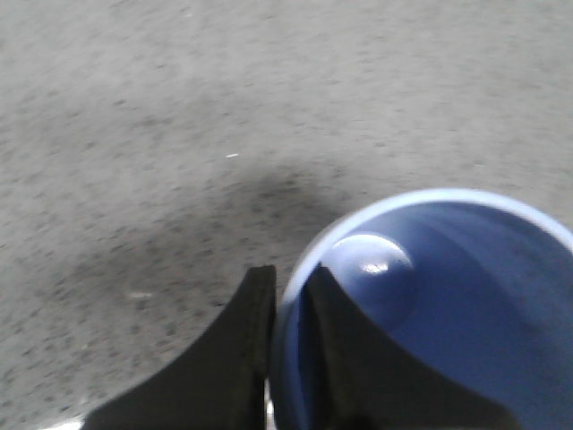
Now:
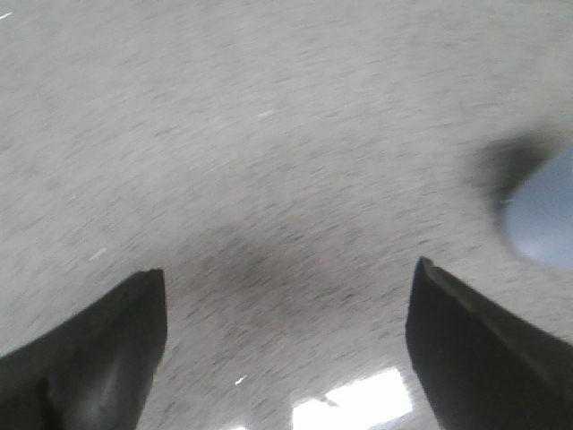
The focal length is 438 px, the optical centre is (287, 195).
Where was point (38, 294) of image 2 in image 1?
out of view
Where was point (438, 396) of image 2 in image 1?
on the gripper
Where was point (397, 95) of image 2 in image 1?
[460, 136]
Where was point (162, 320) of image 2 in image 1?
on the gripper
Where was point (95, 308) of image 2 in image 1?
on the gripper
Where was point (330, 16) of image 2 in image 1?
[397, 15]
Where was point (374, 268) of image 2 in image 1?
hidden
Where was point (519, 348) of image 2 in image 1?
on the gripper
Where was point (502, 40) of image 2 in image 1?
out of view
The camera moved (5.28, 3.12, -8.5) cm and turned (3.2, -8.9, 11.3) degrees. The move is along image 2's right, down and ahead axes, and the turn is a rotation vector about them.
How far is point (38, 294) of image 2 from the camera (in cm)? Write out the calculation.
In image 1: out of view, so can't triangulate
Estimated depth ≈ 28.6 cm
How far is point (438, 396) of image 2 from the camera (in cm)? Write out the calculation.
In image 1: it moves with the camera, so can't triangulate
Estimated depth ≈ 9.9 cm
